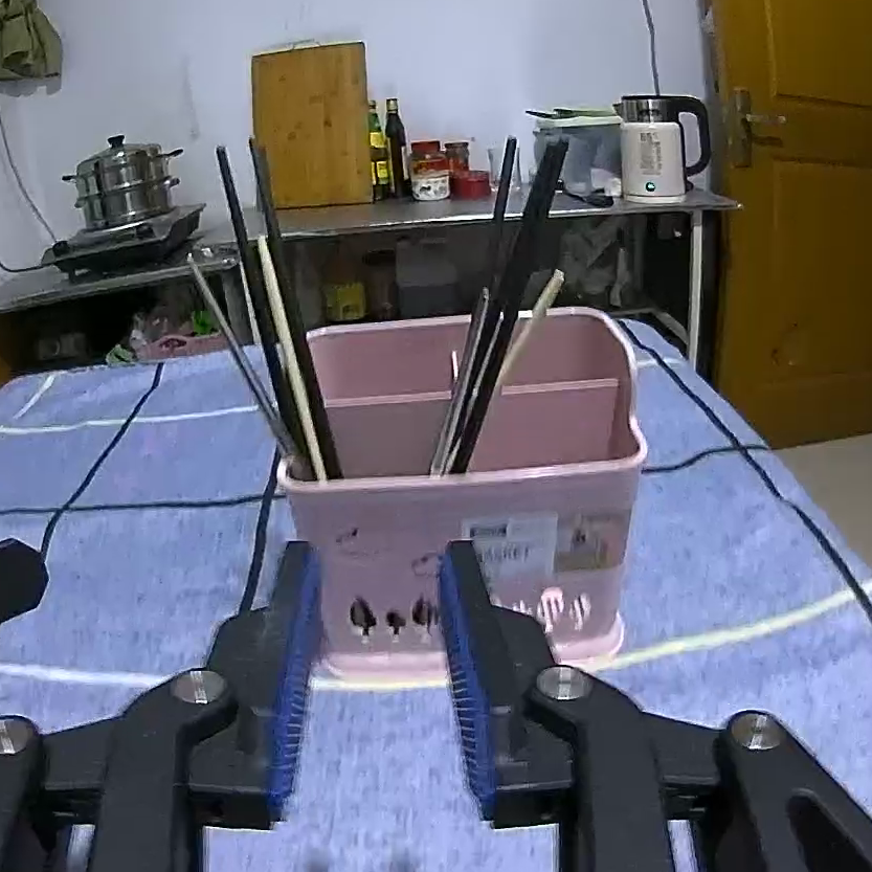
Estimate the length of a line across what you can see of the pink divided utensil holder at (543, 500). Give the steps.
Actual span ≈ 13.6 cm
Edge pixels: (291, 508), (639, 481)
Span in the image = √((639 - 291)² + (508 - 481)²) = 349 px
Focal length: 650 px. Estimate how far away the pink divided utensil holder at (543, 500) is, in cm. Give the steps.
Depth = focal length · actual span / span in the image = 650 · 13.6 / 349 = 25.3 cm
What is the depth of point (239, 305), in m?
1.368
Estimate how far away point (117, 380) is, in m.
0.672
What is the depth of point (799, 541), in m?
0.303
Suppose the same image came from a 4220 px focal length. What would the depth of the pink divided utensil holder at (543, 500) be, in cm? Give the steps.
Depth = focal length · actual span / span in the image = 4220 · 13.6 / 349 = 164.4 cm
